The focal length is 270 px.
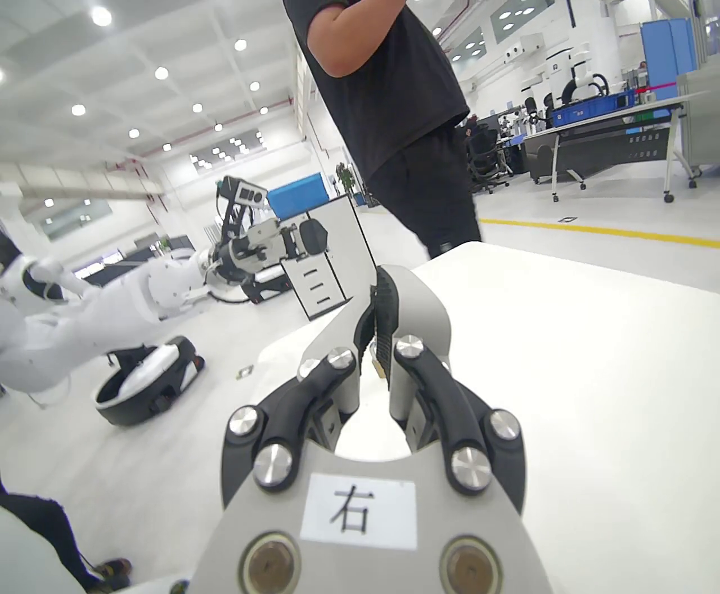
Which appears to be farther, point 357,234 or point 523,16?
point 523,16

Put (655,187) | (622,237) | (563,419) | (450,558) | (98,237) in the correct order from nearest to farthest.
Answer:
(450,558), (563,419), (622,237), (655,187), (98,237)

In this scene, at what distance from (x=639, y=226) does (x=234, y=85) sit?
19.223 feet

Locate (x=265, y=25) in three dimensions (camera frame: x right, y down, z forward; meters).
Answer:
(-1.376, -3.543, 3.460)

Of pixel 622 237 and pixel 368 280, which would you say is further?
pixel 368 280

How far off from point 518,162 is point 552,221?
2.65 metres

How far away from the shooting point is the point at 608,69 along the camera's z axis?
376.0 centimetres

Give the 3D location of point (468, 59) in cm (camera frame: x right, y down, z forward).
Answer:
(205.8, -447.0, 518.8)

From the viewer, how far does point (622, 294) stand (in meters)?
0.33

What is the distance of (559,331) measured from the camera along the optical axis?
12.65 inches

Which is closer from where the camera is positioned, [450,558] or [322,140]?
[450,558]

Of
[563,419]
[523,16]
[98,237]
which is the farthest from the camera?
[98,237]

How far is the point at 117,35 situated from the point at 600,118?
4.79m

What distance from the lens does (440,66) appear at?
633 mm

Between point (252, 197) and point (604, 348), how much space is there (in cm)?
49.1

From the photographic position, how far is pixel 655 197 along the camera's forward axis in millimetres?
1964

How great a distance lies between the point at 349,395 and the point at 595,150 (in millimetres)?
3347

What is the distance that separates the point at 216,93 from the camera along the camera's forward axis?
4496mm

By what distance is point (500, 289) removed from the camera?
451 millimetres

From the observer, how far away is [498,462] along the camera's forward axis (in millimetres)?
61

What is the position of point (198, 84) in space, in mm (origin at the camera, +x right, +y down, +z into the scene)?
(-2677, -3167, 4050)

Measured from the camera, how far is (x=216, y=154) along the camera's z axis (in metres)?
5.66

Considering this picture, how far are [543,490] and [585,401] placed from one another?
0.10 metres
